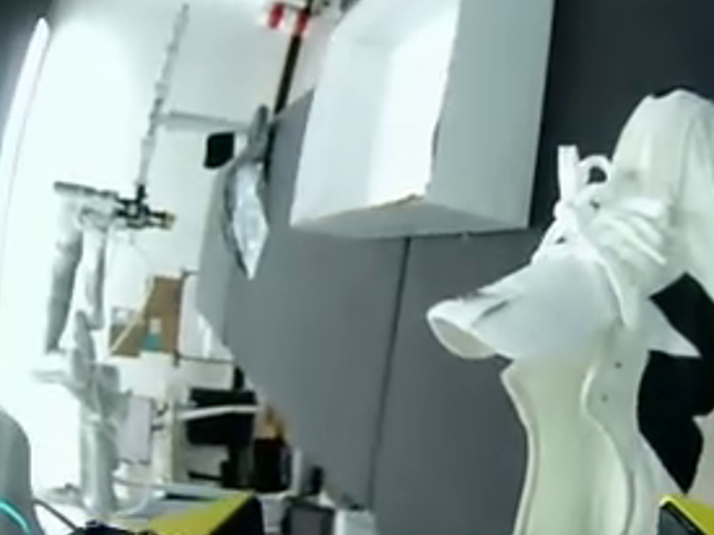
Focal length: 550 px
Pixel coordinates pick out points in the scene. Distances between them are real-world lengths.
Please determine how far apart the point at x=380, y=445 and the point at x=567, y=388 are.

41cm

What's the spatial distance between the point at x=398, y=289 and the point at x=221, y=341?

130cm

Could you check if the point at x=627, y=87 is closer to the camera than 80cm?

yes

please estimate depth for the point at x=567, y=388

27cm

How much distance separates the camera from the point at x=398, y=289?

65cm

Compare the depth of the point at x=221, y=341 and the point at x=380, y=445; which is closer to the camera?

the point at x=380, y=445

